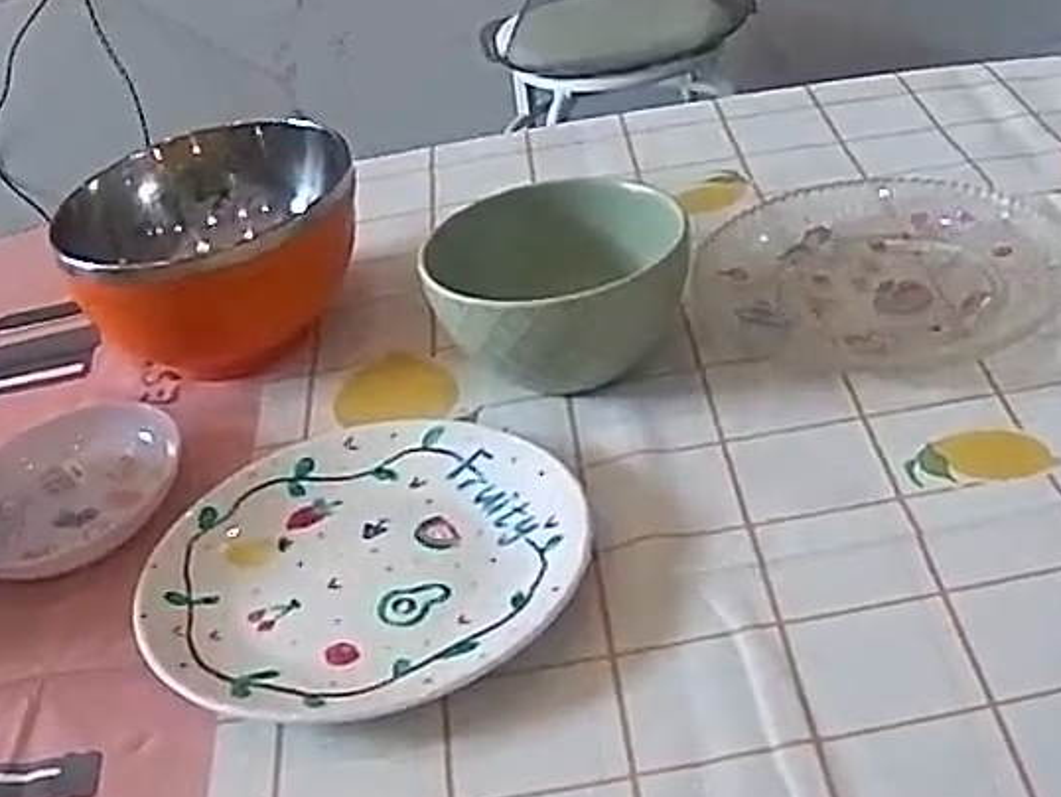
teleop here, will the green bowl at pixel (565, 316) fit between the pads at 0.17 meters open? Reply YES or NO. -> YES
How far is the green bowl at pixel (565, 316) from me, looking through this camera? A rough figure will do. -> roughly 48 centimeters
